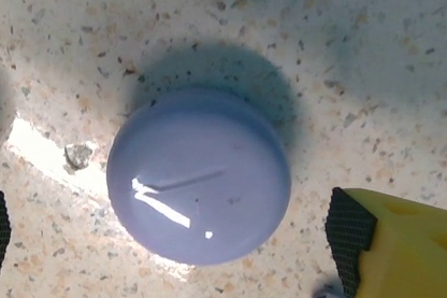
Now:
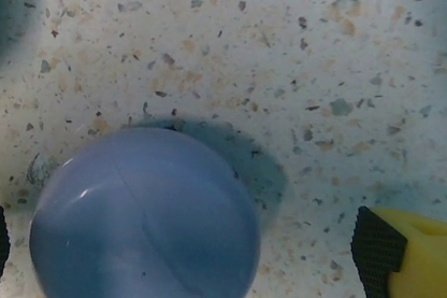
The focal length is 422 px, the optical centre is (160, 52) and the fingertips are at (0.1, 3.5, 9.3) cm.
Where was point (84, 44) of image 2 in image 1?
[34, 60]
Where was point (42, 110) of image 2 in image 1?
[45, 118]
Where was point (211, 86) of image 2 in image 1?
[127, 25]
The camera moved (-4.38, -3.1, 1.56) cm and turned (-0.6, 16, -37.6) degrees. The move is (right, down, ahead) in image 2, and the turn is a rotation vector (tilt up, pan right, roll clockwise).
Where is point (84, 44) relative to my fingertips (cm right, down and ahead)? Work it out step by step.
In image 1: (34, 60)
Lens distortion: small
Corrected for the turn = (34, 60) rotated by (0.6, -16, 37.6) degrees = (-74, -73)
Disparity in x = -74 - 84 = -158 px
Pixels from centre = -74 - 160 = -234 px
Depth = (focal length * move right - pixels from centre * move ahead) / disparity = (422 * (-4.38) - (-234) * 1.56) / (-158) = (-1848.36 - (-365.04)) / (-158) = -1483.32 / (-158) = 9.4 cm
Right of the camera = (x - centre x) * depth / focal length = (84 - 160) * 9.4 / 422 = -1.7 cm
Down from the camera = (y - centre y) * depth / focal length = (44 - 52) * 9.4 / 422 = -0.2 cm
From the fingertips = (right, down, depth) - fingertips = (-1.7, -0.2, 9.4) - (0.1, 3.5, 9.3) = (-1.8, -3.7, 0.1) cm
If I closed now, would that point be between the fingertips? no
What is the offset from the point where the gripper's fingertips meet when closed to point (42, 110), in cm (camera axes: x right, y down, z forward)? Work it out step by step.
In image 1: (45, 118)
Lens distortion: small
Corrected for the turn = (45, 118) rotated by (0.6, -16, 37.6) degrees = (-105, -14)
Disparity in x = -105 - 42 = -147 px
Pixels from centre = -105 - 160 = -265 px
Depth = (focal length * move right - pixels from centre * move ahead) / disparity = (422 * (-4.38) - (-265) * 1.56) / (-147) = (-1848.36 - (-413.4)) / (-147) = -1434.96 / (-147) = 9.8 cm
Right of the camera = (x - centre x) * depth / focal length = (42 - 160) * 9.8 / 422 = -2.7 cm
Down from the camera = (y - centre y) * depth / focal length = (110 - 52) * 9.8 / 422 = 1.3 cm
From the fingertips = (right, down, depth) - fingertips = (-2.7, 1.3, 9.8) - (0.1, 3.5, 9.3) = (-2.8, -2.2, 0.5) cm
If I closed now, would that point be between the fingertips? maybe
